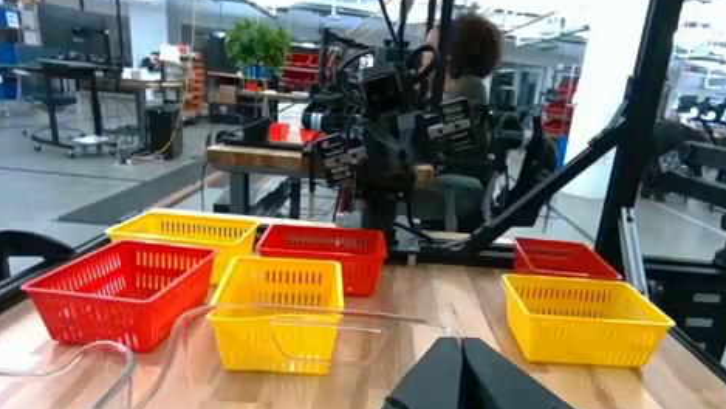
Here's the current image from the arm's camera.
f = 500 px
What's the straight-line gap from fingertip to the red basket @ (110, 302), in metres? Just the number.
0.420
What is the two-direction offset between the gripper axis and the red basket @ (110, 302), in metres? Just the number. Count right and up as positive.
(-0.277, -0.112)
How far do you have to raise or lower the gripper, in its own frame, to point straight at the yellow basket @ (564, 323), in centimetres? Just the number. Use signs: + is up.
-15.8
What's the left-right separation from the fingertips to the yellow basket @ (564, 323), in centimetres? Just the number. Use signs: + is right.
13.0
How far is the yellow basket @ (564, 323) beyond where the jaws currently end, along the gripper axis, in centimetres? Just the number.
35.4
